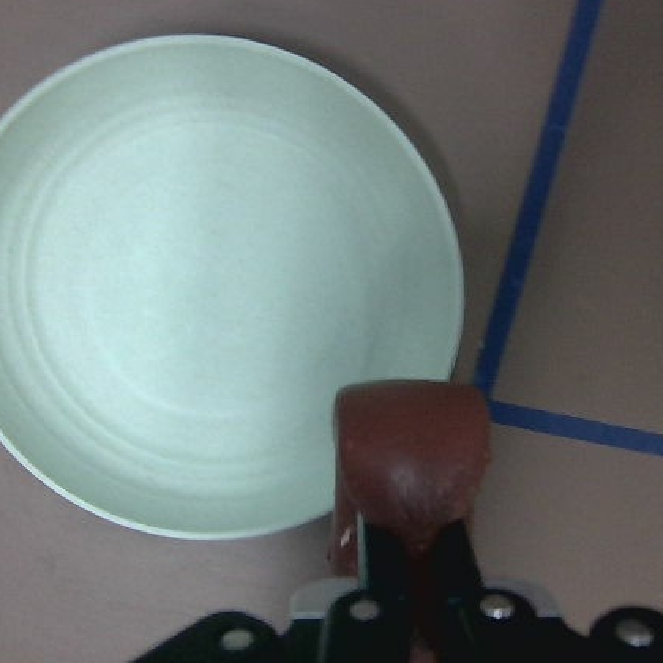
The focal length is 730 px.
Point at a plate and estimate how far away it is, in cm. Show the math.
Location: (198, 240)
Opposite edges: (27, 468), (361, 94)
Span in pixels = sqrt((361 - 27)^2 + (468 - 94)^2) = 501 px
Actual span ≈ 19.9 cm
Distance = focal length * actual span / span in pixels = 730 * 19.9 / 501 = 29.0 cm
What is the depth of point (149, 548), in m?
0.332
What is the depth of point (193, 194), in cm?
29.3
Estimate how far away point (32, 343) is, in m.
0.302
